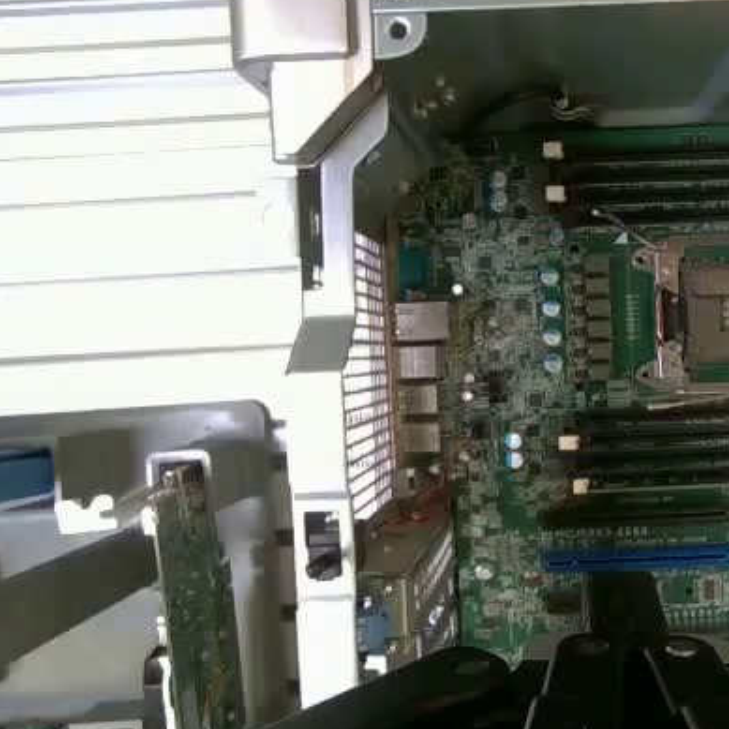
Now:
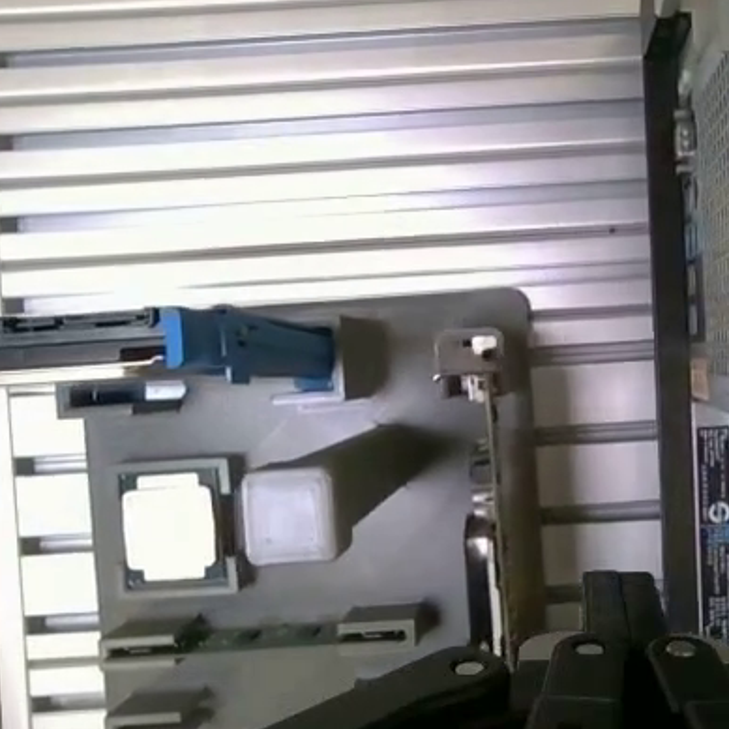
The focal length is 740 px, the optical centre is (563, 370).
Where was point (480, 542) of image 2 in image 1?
[162, 662]
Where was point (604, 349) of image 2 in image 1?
hidden
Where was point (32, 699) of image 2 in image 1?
out of view
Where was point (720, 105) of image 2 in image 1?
hidden
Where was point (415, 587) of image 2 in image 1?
hidden
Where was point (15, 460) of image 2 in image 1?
out of view
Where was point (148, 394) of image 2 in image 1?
out of view
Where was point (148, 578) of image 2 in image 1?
out of view
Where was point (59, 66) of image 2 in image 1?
out of view
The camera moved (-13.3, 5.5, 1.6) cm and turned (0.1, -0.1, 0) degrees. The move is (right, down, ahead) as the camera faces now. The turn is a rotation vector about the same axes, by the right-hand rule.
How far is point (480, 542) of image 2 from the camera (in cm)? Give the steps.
In image 1: (162, 662)
Lens distortion: small
Corrected for the turn = (162, 662) rotated by (-0.1, 0.1, 0) degrees = (163, 663)
Shift in x = 163 − 480 = -317 px
Pixels from centre = 163 − 563 = -400 px
Depth = (focal length × move right − pixels from centre × move ahead) / shift = (740 × (-13.3) − (-400) × 1.6) / (-317) = (-9842 − (-640)) / (-317) = -9202 / (-317) = 29.0 cm
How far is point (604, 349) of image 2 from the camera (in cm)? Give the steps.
In image 1: hidden, so can't triangulate
Depth ≈ 36.4 cm
